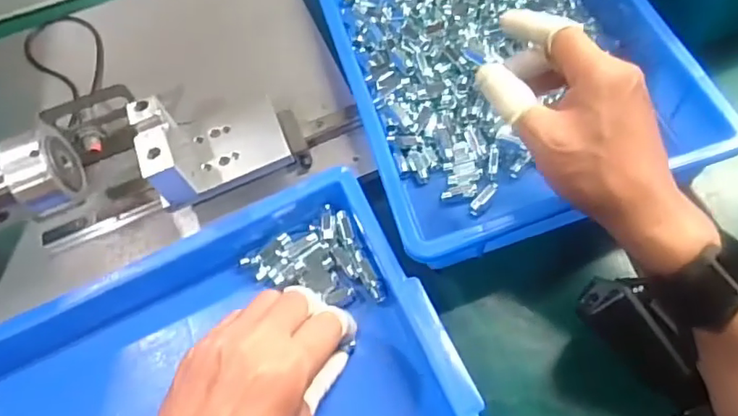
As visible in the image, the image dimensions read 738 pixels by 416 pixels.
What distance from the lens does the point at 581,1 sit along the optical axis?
48.8 centimetres

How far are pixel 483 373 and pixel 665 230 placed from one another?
0.507 feet

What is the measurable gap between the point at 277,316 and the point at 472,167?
0.19 metres

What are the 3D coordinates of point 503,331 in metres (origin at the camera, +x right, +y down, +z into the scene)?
(0.094, 0.084, 0.396)

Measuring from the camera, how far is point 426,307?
366 millimetres

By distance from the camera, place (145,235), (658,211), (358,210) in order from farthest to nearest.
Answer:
1. (145,235)
2. (358,210)
3. (658,211)

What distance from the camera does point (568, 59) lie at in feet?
1.04

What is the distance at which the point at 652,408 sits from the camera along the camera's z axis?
0.35 metres

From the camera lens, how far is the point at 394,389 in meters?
0.38

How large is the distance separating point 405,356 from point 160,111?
0.756 ft

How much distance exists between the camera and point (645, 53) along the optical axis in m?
0.42

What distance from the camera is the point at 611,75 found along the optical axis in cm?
30.0

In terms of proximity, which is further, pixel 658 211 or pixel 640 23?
pixel 640 23

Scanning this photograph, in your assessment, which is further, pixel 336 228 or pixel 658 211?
pixel 336 228

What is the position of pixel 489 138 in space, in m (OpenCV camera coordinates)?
(0.096, -0.055, 0.441)

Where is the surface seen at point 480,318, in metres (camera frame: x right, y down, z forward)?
(0.079, 0.076, 0.403)

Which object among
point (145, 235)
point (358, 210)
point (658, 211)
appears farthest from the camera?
point (145, 235)

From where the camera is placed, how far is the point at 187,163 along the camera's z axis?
0.42 metres

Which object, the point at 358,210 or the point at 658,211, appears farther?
the point at 358,210

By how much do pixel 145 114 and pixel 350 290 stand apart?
183 mm

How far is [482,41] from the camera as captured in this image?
444mm

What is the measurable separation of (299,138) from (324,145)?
0.084 ft

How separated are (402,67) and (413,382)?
9.30 inches
